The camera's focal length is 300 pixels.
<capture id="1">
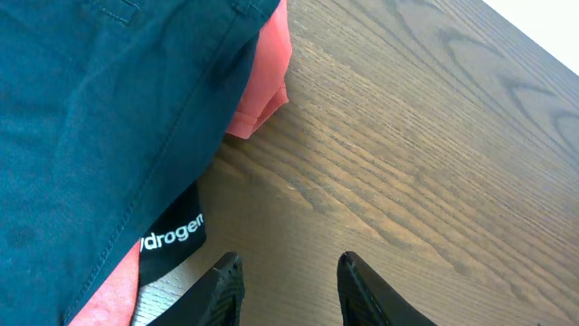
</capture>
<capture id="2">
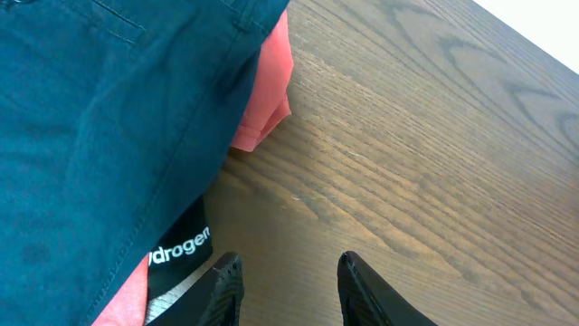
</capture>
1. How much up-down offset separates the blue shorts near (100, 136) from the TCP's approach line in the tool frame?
Around 1.5 cm up, I think.
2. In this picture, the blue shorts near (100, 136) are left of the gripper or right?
Should be left.
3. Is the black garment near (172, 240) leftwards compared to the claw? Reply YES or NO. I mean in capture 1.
YES
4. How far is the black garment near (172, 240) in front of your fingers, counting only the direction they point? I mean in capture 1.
That'd be 6.5 cm.
